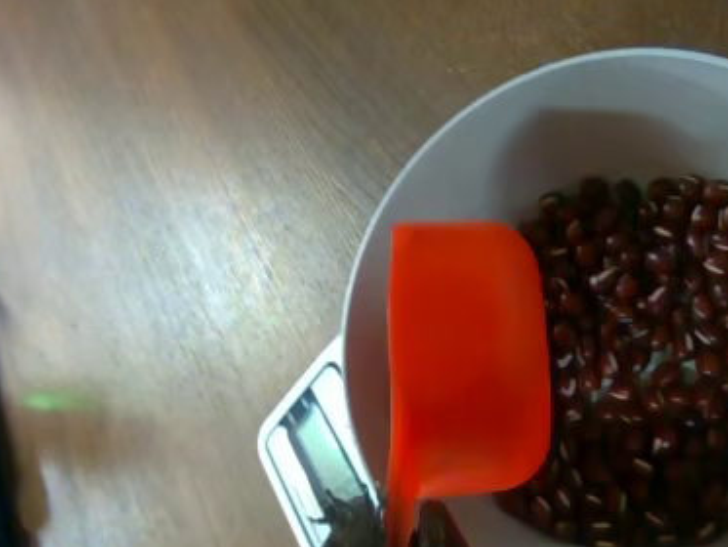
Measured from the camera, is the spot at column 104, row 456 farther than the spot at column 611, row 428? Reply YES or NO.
YES
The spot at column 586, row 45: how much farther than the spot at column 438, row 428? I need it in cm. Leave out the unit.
14.0
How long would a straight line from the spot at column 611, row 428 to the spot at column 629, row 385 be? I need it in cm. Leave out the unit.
1.2
